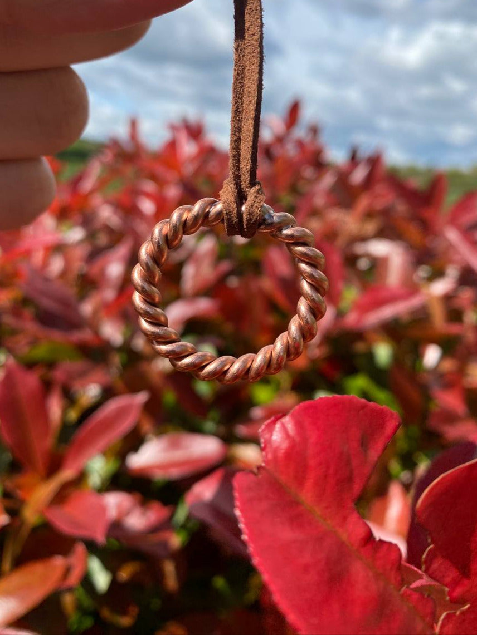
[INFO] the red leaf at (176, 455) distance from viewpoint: 49.6 cm
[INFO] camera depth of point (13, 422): 46.4 cm
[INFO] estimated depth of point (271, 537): 27.0 cm
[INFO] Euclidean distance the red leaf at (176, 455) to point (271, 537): 23.0 cm
